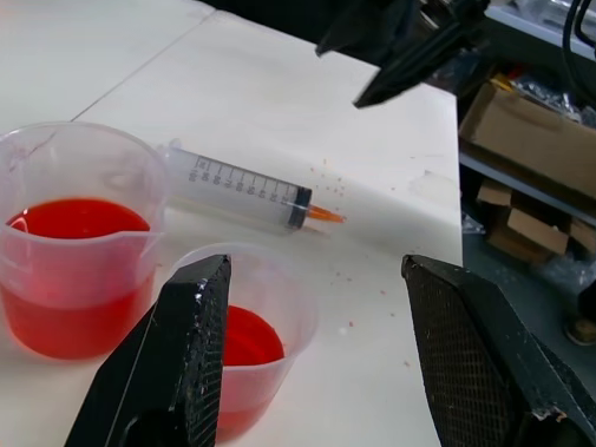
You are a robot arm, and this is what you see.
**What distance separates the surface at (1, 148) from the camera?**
Close to 0.229 m.

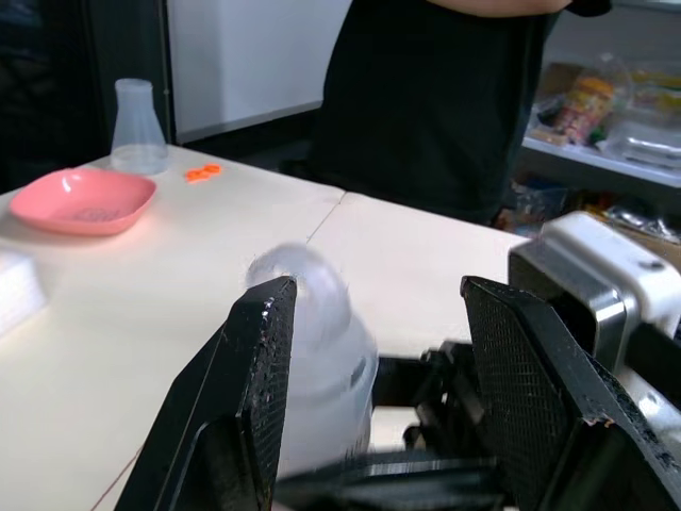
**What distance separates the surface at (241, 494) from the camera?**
Close to 0.065 m.

